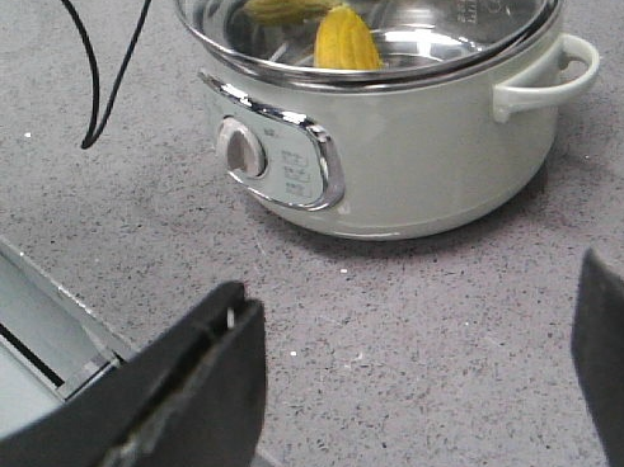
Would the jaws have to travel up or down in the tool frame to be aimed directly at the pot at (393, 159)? Down
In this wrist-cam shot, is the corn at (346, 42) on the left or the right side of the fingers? Left
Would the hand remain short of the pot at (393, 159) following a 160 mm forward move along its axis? Yes
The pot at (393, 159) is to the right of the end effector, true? No
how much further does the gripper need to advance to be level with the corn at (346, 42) 347 mm
